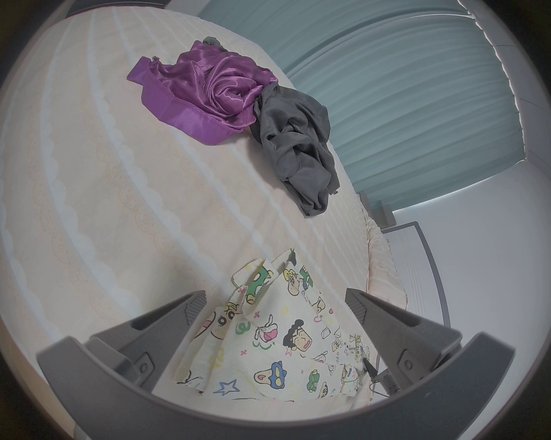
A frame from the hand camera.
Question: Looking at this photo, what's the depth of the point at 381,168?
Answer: about 1225 millimeters

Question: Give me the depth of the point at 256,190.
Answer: about 240 millimeters

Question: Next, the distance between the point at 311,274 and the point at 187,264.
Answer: about 231 millimeters

